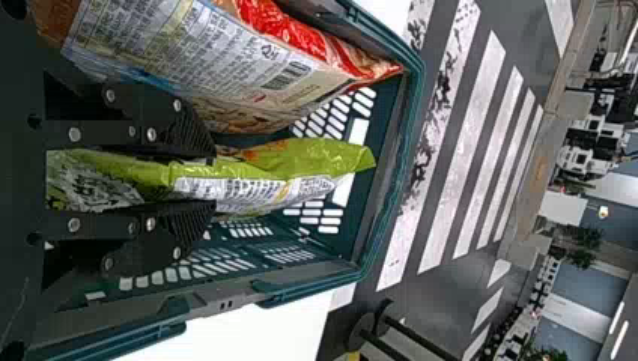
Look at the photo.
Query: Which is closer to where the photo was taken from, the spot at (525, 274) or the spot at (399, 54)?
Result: The spot at (399, 54)
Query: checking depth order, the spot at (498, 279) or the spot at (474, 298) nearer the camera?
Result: The spot at (474, 298)
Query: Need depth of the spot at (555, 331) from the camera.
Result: Roughly 12.8 m
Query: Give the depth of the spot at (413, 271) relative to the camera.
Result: Roughly 3.0 m
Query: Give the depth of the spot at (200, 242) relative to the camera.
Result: Roughly 0.3 m
